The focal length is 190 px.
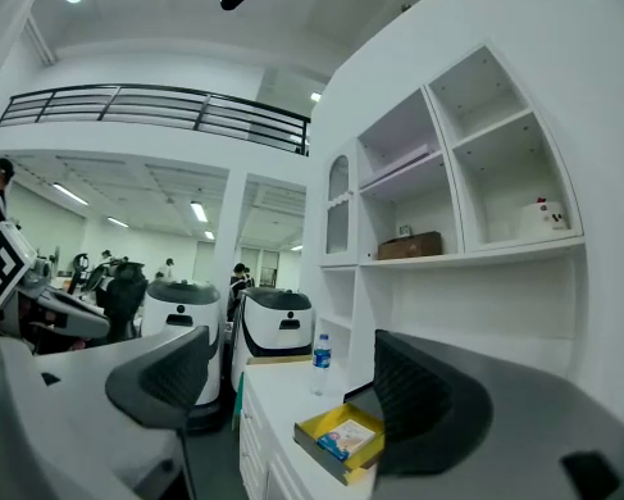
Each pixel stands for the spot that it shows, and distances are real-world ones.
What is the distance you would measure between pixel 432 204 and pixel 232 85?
12.421 ft

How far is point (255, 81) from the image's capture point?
274.1cm

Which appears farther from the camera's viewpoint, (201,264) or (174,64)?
(201,264)

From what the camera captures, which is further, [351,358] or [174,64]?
[174,64]

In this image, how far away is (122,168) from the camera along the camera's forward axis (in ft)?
6.870

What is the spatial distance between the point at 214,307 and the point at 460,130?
165.3 cm

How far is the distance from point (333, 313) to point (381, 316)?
0.919 ft

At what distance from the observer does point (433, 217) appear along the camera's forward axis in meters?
0.759

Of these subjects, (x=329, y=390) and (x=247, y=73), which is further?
(x=247, y=73)

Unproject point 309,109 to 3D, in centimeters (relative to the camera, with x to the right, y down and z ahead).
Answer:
(0.1, -306.3, 359.1)

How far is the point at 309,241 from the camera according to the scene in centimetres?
208.2

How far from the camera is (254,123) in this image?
242.0 cm

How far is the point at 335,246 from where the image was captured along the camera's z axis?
0.941 m

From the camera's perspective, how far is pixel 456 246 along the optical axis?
0.664m

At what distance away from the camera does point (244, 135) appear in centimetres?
241.3

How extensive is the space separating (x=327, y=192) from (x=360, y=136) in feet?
1.166

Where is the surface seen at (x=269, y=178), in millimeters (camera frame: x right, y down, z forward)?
(-524, -890, 2266)
